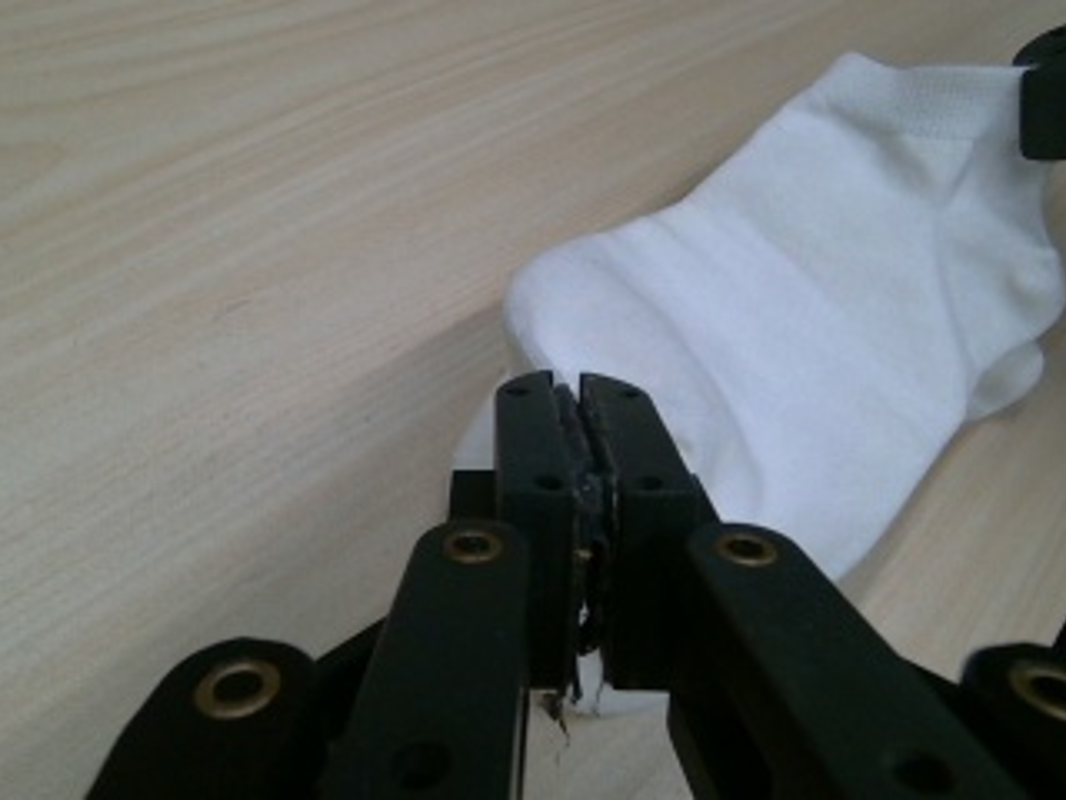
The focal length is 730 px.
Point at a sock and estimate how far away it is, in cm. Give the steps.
Location: (821, 308)
Endpoints: (721, 170), (968, 417)
Size in pixels = √((968 - 721)² + (417 - 170)²) = 349 px
True size ≈ 8.5 cm
Distance from the camera = focal length · true size / size in pixels = 730 · 8.5 / 349 = 17.8 cm
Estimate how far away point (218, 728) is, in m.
0.052
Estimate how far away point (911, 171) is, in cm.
18.2
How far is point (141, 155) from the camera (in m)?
0.175
